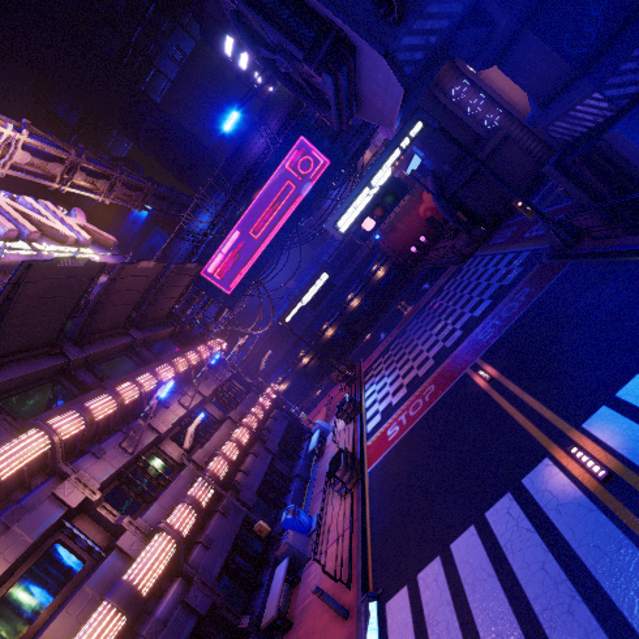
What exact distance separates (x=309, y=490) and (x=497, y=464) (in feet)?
40.7

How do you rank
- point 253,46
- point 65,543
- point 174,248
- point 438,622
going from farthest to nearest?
point 174,248 > point 253,46 > point 65,543 > point 438,622

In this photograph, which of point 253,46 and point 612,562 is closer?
point 612,562

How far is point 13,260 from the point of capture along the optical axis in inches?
692

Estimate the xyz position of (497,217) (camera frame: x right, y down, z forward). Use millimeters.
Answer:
(12138, -6893, 29589)

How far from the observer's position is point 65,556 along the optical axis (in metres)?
10.8

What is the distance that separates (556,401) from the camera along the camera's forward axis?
9615mm

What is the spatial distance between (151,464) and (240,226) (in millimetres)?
19880

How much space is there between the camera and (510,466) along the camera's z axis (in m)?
9.21

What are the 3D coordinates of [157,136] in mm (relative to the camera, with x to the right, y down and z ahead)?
(-26014, -28939, 67377)

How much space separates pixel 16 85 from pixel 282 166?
237ft

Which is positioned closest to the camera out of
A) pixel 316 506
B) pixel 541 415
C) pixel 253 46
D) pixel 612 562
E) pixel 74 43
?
pixel 612 562

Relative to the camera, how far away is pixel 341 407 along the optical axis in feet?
78.3

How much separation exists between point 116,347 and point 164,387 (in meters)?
7.56

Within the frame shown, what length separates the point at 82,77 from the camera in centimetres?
7102

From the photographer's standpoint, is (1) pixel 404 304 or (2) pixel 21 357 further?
(1) pixel 404 304

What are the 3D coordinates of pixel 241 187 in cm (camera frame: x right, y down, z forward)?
(-556, -927, 2999)

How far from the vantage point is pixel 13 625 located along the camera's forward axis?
31.6 feet

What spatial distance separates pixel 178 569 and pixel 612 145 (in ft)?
52.9

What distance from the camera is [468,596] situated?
24.4ft

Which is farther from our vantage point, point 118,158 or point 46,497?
point 118,158

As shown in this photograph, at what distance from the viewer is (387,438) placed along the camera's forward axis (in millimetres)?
16889

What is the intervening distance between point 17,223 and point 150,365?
8.96 metres
